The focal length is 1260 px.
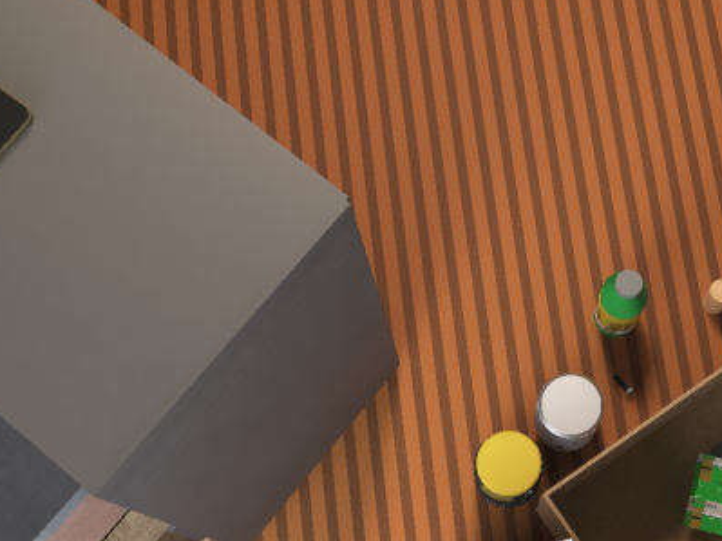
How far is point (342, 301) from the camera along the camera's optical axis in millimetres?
1123

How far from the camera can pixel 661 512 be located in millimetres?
1441

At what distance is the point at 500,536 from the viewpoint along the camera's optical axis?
4.775 ft

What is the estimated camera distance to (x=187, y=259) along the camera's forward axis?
0.960 meters

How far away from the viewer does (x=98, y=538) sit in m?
1.044

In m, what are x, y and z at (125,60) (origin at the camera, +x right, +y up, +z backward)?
(-0.182, 0.164, -1.010)

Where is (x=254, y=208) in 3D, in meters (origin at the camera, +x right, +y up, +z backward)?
(-0.079, 0.046, -0.966)

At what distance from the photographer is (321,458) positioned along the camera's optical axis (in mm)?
1495

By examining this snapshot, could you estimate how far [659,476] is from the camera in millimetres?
1453

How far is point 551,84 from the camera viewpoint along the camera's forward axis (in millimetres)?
1606

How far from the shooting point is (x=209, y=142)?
985 millimetres
